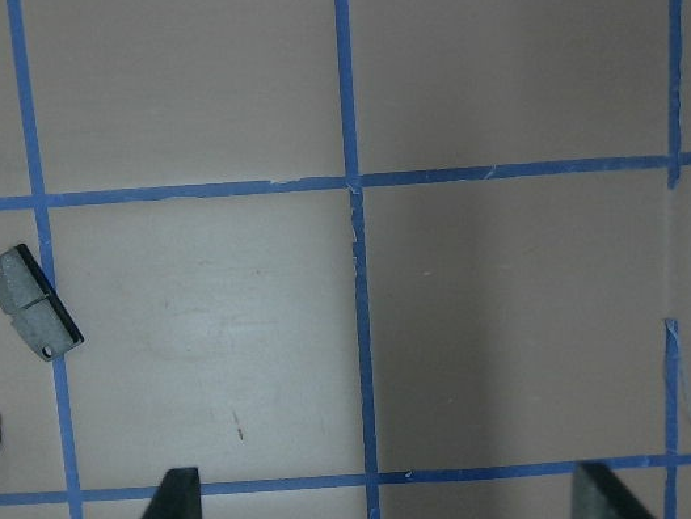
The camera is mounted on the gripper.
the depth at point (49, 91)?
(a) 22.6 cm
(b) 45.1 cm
b
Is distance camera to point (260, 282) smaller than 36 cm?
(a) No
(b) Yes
a
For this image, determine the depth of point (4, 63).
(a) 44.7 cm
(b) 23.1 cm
a
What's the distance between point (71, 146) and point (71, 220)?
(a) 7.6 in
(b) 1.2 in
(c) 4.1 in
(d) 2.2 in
d
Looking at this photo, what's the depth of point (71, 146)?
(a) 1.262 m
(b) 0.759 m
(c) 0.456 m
c
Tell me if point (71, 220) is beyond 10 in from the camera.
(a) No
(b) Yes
b
